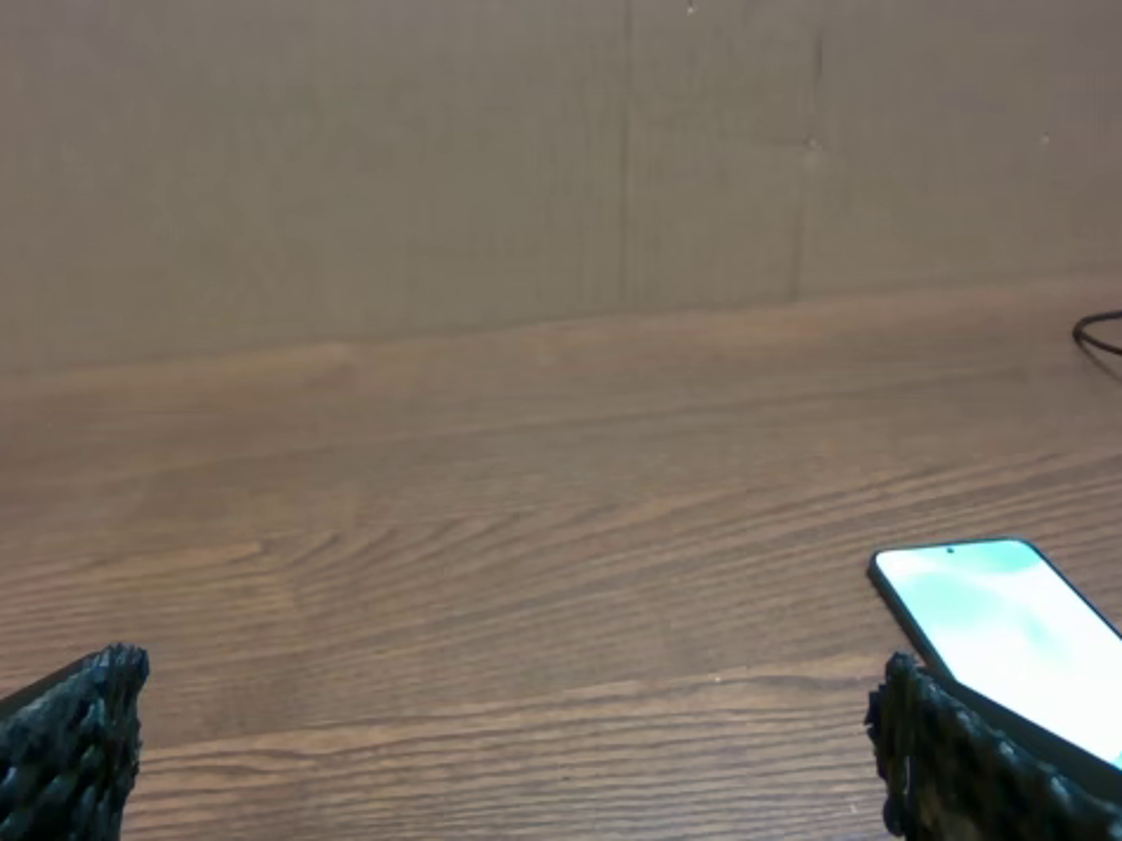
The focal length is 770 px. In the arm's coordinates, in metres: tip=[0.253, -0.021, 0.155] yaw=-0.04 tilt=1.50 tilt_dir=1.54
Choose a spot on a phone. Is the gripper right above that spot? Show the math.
Phone: at (1005, 627)
Spot straight below the gripper: below the picture
Offset right in the picture ≈ 0.189 m
Offset up in the picture ≈ 0.161 m
Picture right, in the arm's axes = (cos(yaw), sin(yaw)) = (cos(-0.04), sin(-0.04)) = (0.999, -0.040)
Picture up, in the arm's axes = (-sin(yaw), cos(yaw)) = (0.040, 0.999)
Move = offset right × picture right + offset up × picture up = 0.189 × (0.999, -0.040) + 0.161 × (0.040, 0.999) = (0.195, 0.153) m
Goal = tip + move = (0.253, -0.021) + (0.195, 0.153) = (0.448, 0.132) m
Distance to move = √(0.195² + 0.153²) = 0.248 m
Lined up (within 0.02 m)? 0.248 ≥ 0.02, so no
